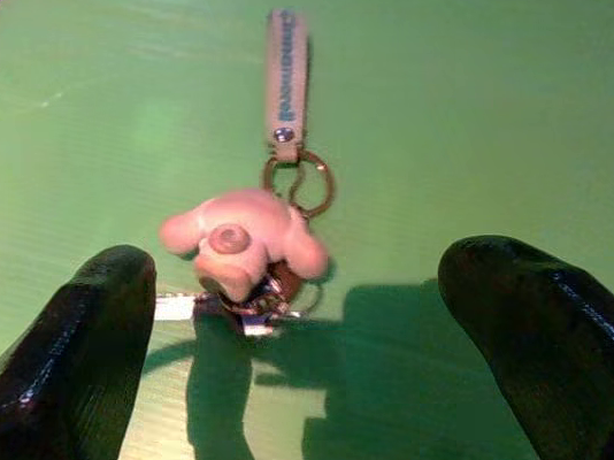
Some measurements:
Tell me how wide the tan strap is. (Unit: cm)
1.4 cm.
